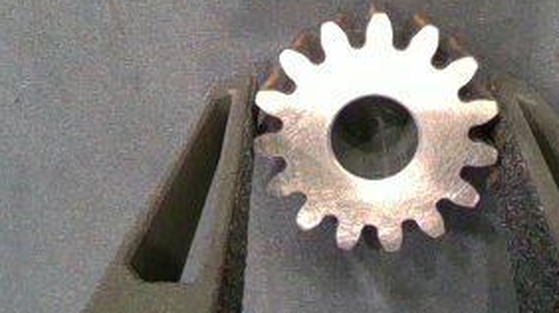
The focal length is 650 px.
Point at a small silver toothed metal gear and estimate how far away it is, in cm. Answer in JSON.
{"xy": [379, 90], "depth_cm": 11.3}
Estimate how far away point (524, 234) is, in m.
0.098
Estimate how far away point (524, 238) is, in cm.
9.8
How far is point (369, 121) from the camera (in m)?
0.128
